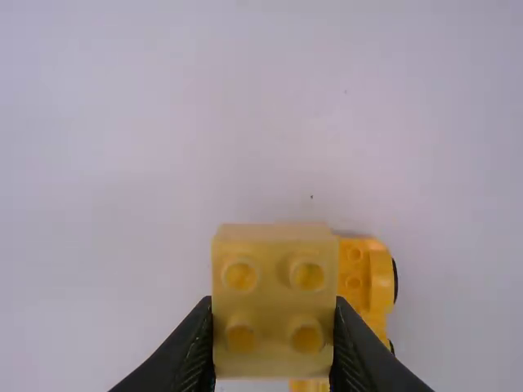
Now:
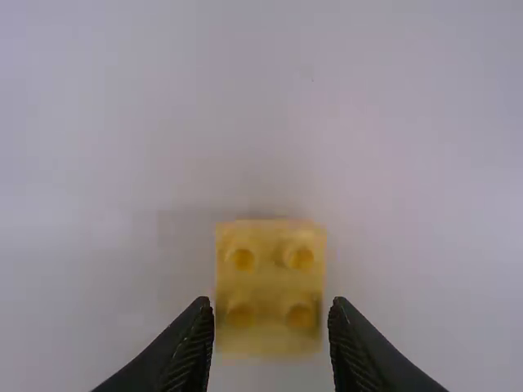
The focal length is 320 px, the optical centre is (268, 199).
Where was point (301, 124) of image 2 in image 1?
[374, 14]
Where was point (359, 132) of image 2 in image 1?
[413, 19]
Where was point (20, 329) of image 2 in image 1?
[191, 132]
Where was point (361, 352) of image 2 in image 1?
on the gripper
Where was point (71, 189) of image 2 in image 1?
[230, 50]
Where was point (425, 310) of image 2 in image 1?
[448, 137]
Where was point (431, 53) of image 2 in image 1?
out of view
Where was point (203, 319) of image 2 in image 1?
on the gripper
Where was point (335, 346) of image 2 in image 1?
on the gripper
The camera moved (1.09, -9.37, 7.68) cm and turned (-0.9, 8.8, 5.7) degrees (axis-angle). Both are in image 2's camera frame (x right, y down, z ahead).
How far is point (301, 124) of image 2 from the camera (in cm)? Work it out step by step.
Same point in image 1: (374, 14)
Lens distortion: small
With the camera's turn undone = (374, 14) rotated by (0.9, -8.8, -5.7) degrees = (304, 7)
Shift in y = 7 − 124 = -117 px
Pixels from centre = 7 − 199 = -192 px
Depth = (focal length × move down − pixels from centre × move ahead) ÷ shift = (320 × (-9.37) − (-192) × 7.68) ÷ (-117) = (-2998.4 − (-1474.56)) ÷ (-117) = -1523.84 ÷ (-117) = 13.0 cm
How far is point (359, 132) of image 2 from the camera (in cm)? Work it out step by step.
Same point in image 1: (413, 19)
Lens distortion: small
With the camera's turn undone = (413, 19) rotated by (0.9, -8.8, -5.7) degrees = (341, 11)
Shift in y = 11 − 132 = -121 px
Pixels from centre = 11 − 199 = -188 px
Depth = (focal length × move down − pixels from centre × move ahead) ÷ shift = (320 × (-9.37) − (-188) × 7.68) ÷ (-121) = (-2998.4 − (-1443.84)) ÷ (-121) = -1554.56 ÷ (-121) = 12.8 cm
